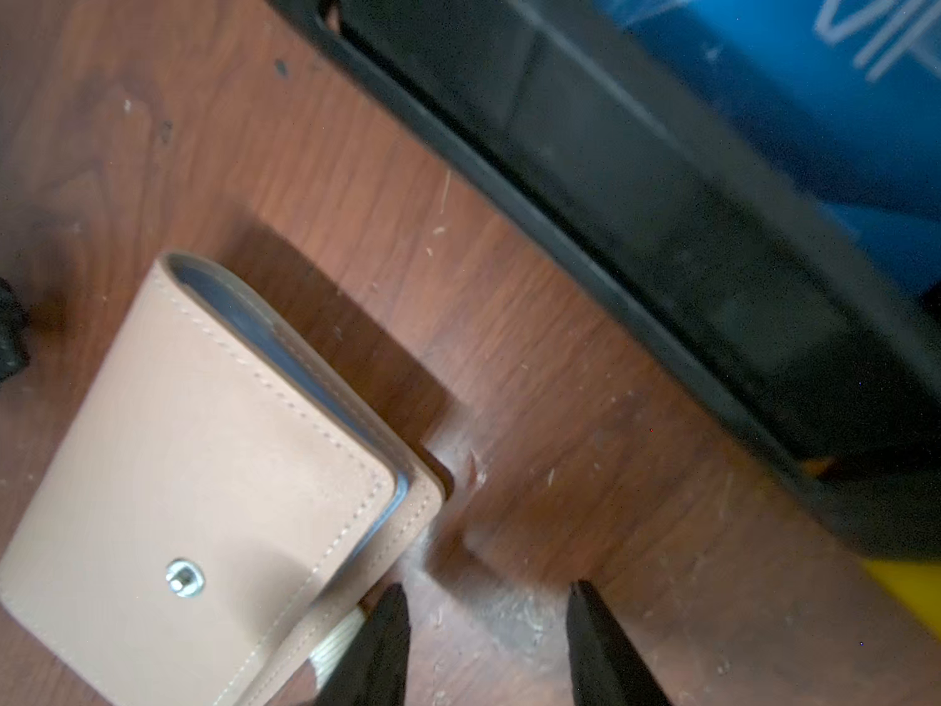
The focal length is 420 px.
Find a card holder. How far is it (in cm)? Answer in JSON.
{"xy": [231, 502], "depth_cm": 9.3}
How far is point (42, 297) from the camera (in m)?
0.113
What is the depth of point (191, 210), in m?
0.103
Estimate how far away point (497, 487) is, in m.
0.100
